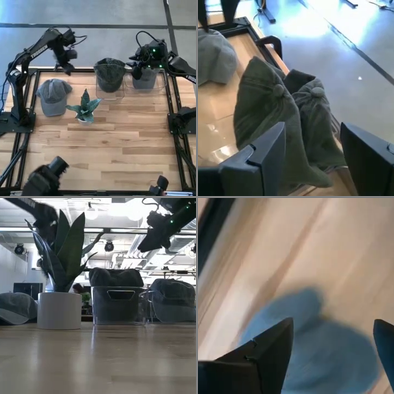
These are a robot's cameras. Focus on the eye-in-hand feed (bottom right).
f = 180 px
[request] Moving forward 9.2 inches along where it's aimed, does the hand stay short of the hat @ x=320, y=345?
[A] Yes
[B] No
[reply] B
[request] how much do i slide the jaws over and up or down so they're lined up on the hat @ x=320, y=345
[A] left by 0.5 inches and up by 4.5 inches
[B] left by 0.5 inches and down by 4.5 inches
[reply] B
